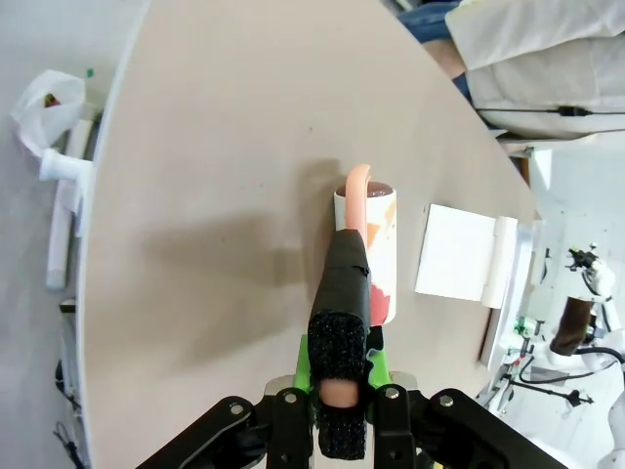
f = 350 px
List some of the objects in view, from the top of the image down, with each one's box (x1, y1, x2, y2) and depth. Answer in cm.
- white tube: [480, 217, 518, 309]; 36.7 cm
- brown cylinder: [550, 297, 593, 357]; 73.3 cm

